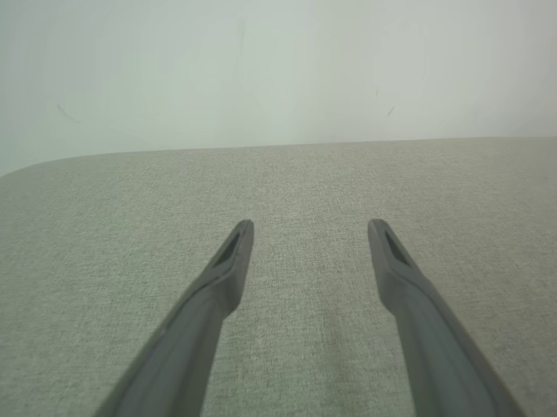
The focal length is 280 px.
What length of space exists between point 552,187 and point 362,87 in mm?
348

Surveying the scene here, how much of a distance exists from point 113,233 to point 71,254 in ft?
0.104

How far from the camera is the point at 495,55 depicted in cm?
48.5

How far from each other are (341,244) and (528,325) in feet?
0.413

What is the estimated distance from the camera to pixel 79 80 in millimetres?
487

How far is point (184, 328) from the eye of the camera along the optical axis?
0.068m

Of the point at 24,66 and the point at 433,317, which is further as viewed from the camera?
the point at 24,66

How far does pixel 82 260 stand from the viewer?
21.4cm

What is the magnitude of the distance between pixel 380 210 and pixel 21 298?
0.879 feet

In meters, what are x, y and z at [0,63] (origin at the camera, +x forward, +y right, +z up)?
(0.466, -0.438, 0.230)

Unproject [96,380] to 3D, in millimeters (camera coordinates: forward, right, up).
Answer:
(146, -94, -88)

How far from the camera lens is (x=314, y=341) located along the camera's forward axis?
0.151 m

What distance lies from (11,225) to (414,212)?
0.361 m

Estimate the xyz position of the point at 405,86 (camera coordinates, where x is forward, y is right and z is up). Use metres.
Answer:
(0.511, 0.237, 0.231)

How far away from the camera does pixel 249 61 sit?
485 mm

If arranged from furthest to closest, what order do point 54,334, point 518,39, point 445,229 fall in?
point 518,39 > point 445,229 > point 54,334

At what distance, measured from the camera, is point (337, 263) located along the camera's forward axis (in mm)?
193

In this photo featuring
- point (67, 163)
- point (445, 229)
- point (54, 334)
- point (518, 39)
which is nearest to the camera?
point (54, 334)

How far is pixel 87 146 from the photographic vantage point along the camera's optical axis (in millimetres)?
545

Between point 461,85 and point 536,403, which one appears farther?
point 461,85

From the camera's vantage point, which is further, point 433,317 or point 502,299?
point 502,299

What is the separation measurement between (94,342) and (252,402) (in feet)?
0.318

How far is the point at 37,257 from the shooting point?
0.734 ft
